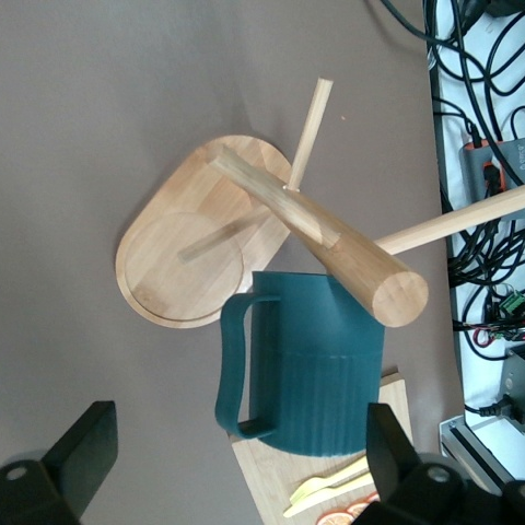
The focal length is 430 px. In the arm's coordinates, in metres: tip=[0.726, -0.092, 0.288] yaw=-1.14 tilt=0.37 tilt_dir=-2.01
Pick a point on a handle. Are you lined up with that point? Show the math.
Handle: pixel (234, 372)
Where the gripper would land: (219, 346)
Gap right in the picture ≈ 0.006 m
Gap up in the picture ≈ -0.013 m
Picture right, in the arm's axes = (cos(yaw), sin(yaw)) = (cos(-1.14), sin(-1.14)) = (0.418, -0.909)
Picture up, in the arm's axes = (-sin(yaw), cos(yaw)) = (0.909, 0.418)
Move = gap right × picture right + gap up × picture up = 0.006 × (0.418, -0.909) + (-0.013) × (0.909, 0.418) = (-0.009, -0.011) m
Target = tip + move = (0.726, -0.092) + (-0.009, -0.011) = (0.717, -0.103) m
Length of the move = √((-0.009)² + (-0.011)²) = 0.014 m
Lined up (within 0.02 m)? 0.014 < 0.02, so yes
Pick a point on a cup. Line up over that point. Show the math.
Cup: pixel (315, 368)
Where the gripper would land: (219, 346)
Gap right in the picture ≈ 0.046 m
Gap up in the picture ≈ -0.009 m
Picture right, in the arm's axes = (cos(yaw), sin(yaw)) = (cos(-1.14), sin(-1.14)) = (0.418, -0.909)
Picture up, in the arm's axes = (-sin(yaw), cos(yaw)) = (0.909, 0.418)
Move = gap right × picture right + gap up × picture up = 0.046 × (0.418, -0.909) + (-0.009) × (0.909, 0.418) = (0.011, -0.046) m
Target = tip + move = (0.726, -0.092) + (0.011, -0.046) = (0.737, -0.138) m
Length of the move = √(0.011² + (-0.046)²) = 0.047 m
Lined up before moving (within 0.02 m)? 0.047 ≥ 0.02, so no
